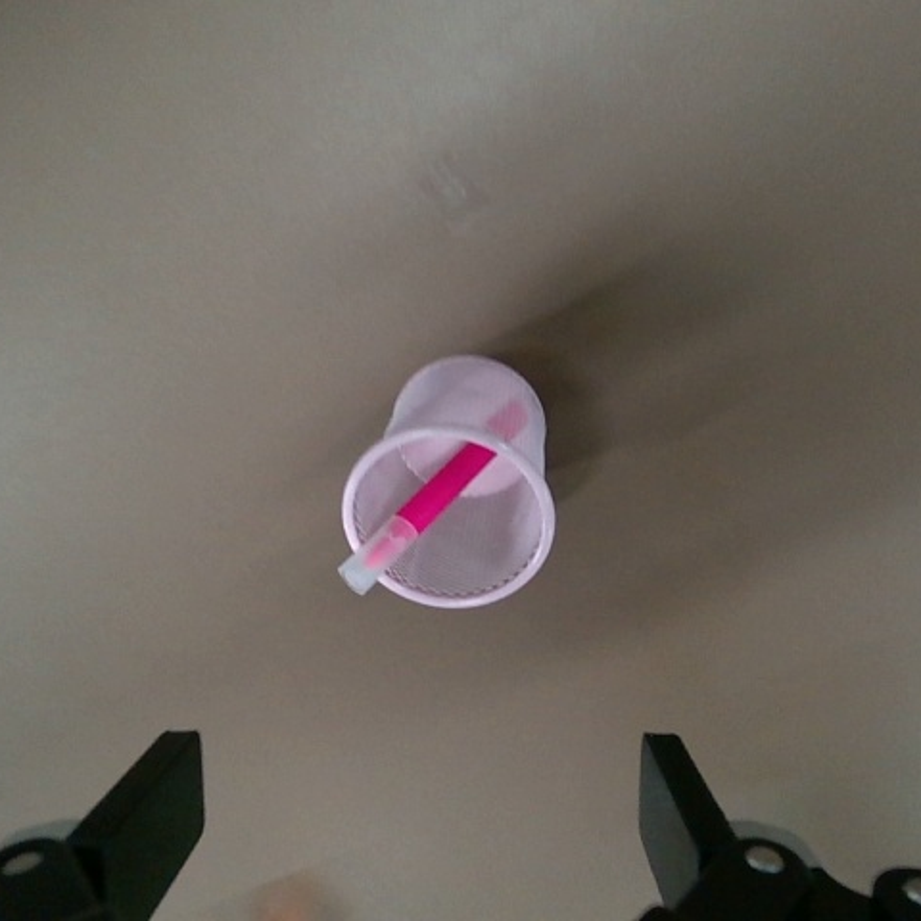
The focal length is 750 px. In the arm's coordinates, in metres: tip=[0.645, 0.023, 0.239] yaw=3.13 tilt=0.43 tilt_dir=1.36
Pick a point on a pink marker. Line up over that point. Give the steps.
Pink marker: pixel (413, 519)
Going straight down, the gripper lands at: (482, 424)
Error right in the image ~ -0.030 m
Error up in the image ~ -0.043 m
Image right, in the arm's axes = (cos(yaw), sin(yaw)) = (cos(3.13), sin(3.13)) = (-1.000, 0.012)
Image up, in the arm's axes = (-sin(yaw), cos(yaw)) = (-0.012, -1.000)
Move = error right * image right + error up * image up = -0.030 * (-1.000, 0.012) + (-0.043) * (-0.012, -1.000) = (0.031, 0.043) m
Target = tip + move = (0.645, 0.023) + (0.031, 0.043) = (0.676, 0.066) m
Distance to move = sqrt(0.031**2 + 0.043**2) = 0.053 m
Lined up to begin with (within 0.02 m)? 0.053 >= 0.02, so no
